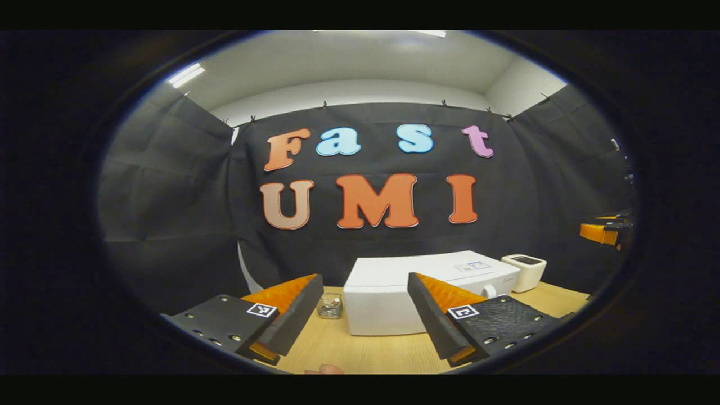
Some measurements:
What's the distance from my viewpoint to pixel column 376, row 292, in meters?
0.345 m

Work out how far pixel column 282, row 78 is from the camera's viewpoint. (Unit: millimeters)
1073 mm

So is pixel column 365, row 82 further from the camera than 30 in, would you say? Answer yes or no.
yes

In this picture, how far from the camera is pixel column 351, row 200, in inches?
31.9 in

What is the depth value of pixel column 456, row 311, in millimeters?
69 mm

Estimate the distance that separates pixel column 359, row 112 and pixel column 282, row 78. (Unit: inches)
36.8 in

